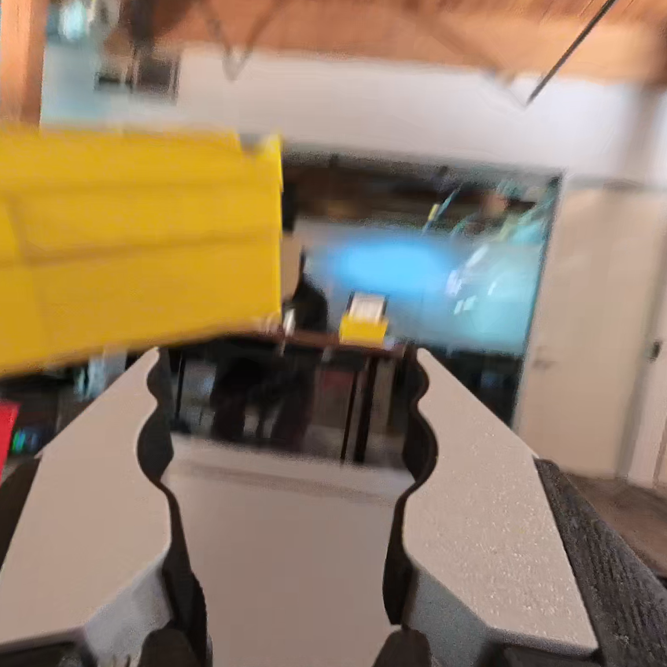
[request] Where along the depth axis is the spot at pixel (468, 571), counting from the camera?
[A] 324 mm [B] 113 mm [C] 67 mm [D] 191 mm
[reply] C
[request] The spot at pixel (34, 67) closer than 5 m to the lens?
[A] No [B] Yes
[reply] B
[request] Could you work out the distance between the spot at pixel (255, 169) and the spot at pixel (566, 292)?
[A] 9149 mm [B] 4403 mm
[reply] B
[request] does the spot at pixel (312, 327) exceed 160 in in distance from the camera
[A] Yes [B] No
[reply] B
